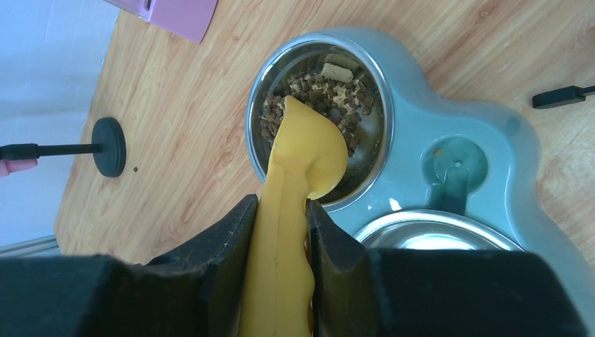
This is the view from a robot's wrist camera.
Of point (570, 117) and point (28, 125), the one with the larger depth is point (28, 125).
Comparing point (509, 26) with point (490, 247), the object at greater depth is point (509, 26).
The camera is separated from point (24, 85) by 50.0 centimetres.
